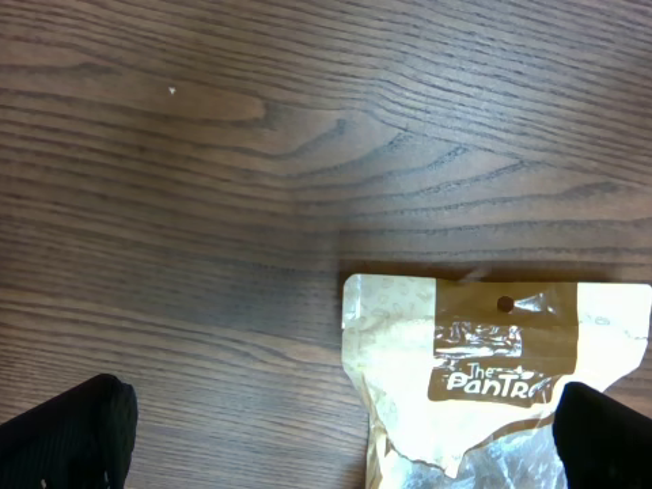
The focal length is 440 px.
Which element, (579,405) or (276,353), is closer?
(579,405)

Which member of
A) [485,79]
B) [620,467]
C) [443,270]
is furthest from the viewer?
[443,270]

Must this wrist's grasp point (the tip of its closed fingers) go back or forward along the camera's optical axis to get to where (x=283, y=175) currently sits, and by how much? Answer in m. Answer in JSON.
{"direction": "forward", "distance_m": 0.128}

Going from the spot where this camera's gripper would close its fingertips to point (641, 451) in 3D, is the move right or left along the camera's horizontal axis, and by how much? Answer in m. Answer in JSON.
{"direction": "right", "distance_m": 0.048}

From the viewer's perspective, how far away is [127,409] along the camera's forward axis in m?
0.100

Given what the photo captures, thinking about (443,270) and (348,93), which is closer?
(348,93)

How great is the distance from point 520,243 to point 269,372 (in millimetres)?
157

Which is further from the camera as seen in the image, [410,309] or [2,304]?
[2,304]

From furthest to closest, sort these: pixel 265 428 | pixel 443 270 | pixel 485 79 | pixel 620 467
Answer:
pixel 265 428
pixel 443 270
pixel 485 79
pixel 620 467

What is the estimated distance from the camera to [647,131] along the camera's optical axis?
21.8 centimetres

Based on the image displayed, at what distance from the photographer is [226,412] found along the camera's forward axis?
26.0 centimetres

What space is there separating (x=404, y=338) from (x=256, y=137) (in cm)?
12.2

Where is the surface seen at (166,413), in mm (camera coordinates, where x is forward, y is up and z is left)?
(260, -99, 93)

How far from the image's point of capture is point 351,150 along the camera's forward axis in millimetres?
220

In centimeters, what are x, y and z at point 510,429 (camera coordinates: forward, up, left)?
(23.3, -10.0, -9.9)

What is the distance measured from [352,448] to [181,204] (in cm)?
17.6

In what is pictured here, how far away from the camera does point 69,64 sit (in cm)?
20.8

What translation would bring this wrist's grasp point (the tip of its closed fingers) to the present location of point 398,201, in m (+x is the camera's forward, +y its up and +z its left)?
(0.132, 0.056, -0.035)

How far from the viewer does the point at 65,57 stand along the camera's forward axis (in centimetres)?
20.7

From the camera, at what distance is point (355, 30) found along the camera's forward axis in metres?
0.205

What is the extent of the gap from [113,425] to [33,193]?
17.8 cm

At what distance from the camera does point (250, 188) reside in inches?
8.84

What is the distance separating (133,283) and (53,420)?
0.173m

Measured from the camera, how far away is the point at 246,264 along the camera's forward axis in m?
0.235

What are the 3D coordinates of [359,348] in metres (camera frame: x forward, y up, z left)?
(0.224, -0.053, -0.017)

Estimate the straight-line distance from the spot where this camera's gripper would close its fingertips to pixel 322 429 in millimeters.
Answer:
186
